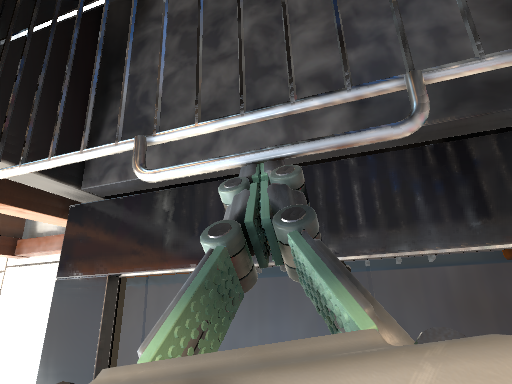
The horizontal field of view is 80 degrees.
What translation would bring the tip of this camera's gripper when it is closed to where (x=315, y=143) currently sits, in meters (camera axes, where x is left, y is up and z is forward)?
(-0.024, 0.019, -0.017)

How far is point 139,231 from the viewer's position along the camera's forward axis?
1.328 ft

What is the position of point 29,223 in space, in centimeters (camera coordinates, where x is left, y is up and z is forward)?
(68.4, -9.5, 92.9)

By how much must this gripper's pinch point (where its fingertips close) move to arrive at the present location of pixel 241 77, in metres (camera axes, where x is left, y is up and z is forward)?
(0.014, 0.065, 0.016)

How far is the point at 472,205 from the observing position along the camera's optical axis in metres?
0.288

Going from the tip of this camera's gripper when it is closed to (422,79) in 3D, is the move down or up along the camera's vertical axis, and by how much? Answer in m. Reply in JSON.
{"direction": "up", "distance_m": 0.049}

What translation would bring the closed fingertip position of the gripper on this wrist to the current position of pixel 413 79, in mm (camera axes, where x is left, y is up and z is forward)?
(-70, 49, -24)

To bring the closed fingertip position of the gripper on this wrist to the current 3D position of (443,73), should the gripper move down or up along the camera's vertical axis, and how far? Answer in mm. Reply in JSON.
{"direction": "up", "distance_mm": 52}

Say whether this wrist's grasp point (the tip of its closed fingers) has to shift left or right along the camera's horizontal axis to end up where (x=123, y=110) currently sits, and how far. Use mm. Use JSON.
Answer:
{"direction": "left", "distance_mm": 97}

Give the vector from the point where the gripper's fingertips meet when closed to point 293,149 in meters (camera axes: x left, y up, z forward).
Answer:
(-0.014, 0.017, -0.014)

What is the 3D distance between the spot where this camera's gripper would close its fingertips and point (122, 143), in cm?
10.2

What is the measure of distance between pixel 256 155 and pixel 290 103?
0.117ft

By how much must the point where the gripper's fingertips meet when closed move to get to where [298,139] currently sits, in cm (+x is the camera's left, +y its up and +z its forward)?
(-4.3, 5.4, 17.7)

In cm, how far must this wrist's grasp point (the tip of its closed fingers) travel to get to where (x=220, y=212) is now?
21.2

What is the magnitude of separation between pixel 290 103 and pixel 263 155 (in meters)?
0.034

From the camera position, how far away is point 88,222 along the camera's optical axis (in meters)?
0.440

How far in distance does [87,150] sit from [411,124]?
20.0 cm

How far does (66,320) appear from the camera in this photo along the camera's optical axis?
0.396 m

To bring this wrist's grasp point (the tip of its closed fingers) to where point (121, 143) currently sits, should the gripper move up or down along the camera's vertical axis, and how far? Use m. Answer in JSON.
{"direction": "up", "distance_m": 0.027}

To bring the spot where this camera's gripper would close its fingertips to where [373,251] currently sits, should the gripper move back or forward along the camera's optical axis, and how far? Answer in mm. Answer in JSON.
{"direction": "forward", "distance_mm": 133}
